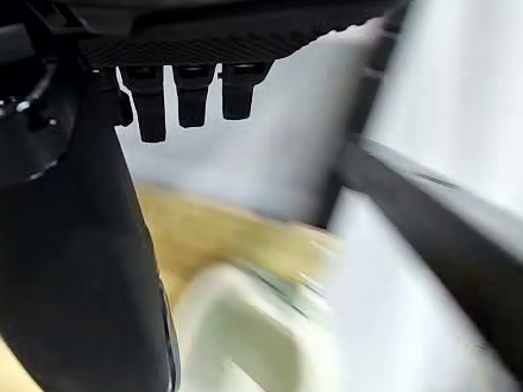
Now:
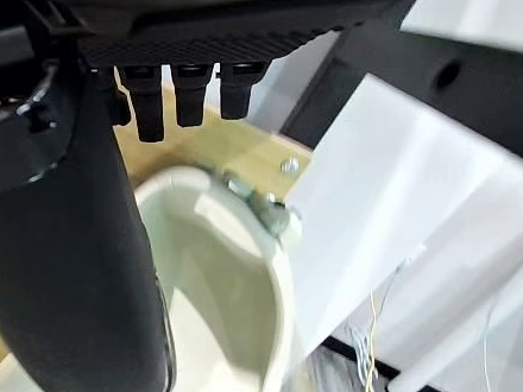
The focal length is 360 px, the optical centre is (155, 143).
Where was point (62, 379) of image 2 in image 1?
on the gripper
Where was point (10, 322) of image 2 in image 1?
on the gripper
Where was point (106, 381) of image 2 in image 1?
on the gripper
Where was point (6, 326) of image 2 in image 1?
on the gripper
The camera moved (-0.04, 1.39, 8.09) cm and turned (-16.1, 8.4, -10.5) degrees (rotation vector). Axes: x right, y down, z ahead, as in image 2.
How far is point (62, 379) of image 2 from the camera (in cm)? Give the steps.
Match in image 1: it moves with the camera, so can't triangulate
Depth by eye ~ 8.3 cm
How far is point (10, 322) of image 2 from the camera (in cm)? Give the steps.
Match in image 1: it moves with the camera, so can't triangulate
Depth by eye ~ 7.4 cm
